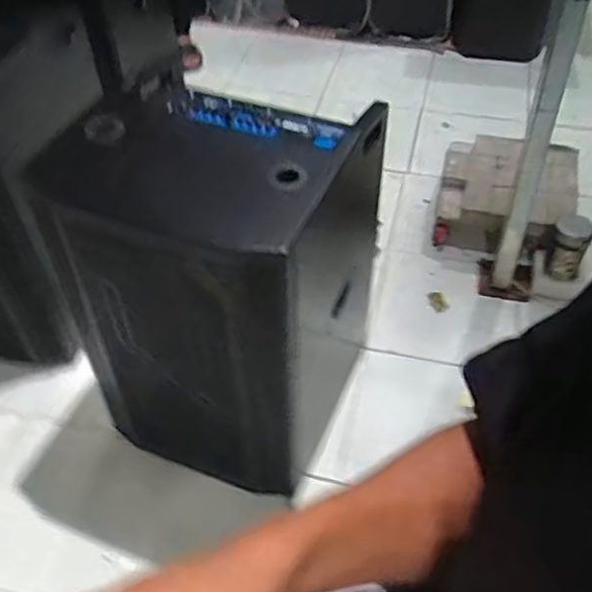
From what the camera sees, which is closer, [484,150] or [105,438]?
[105,438]

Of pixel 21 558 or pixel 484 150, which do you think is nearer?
pixel 21 558

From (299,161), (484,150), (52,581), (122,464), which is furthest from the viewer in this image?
(484,150)

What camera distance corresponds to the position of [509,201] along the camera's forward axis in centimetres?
206.1

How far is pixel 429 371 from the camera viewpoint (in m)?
1.695

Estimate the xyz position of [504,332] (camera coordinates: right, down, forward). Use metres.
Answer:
(0.555, 0.096, 1.820)

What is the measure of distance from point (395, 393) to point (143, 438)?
1.949 feet

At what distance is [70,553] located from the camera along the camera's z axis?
1.481m

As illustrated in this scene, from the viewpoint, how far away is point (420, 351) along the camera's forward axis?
70.67 inches

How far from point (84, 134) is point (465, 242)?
4.219ft

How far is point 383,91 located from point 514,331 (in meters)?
1.296

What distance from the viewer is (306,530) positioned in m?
0.329

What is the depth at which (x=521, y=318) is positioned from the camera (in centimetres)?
184.7

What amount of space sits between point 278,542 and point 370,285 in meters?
1.687

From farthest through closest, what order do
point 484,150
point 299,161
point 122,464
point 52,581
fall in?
point 484,150 → point 122,464 → point 52,581 → point 299,161

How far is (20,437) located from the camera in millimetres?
1634

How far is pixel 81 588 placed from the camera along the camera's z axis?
1427mm

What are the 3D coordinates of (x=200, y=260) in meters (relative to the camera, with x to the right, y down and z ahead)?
(-0.143, -0.053, 1.033)

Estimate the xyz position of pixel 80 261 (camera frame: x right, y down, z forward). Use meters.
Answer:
(-0.365, -0.058, 1.169)

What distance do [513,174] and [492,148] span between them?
10.4 cm

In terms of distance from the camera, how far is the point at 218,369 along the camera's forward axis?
4.064 ft

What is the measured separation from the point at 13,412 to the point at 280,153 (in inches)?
38.59
